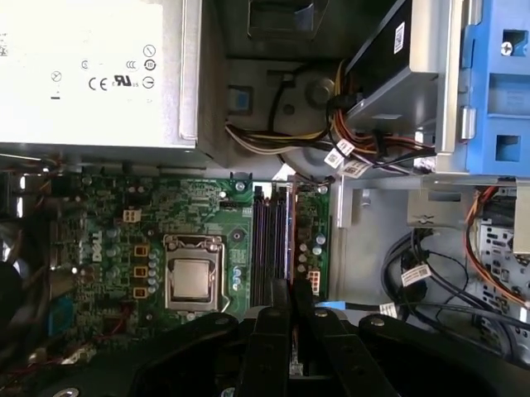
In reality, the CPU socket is five centimetres wide.
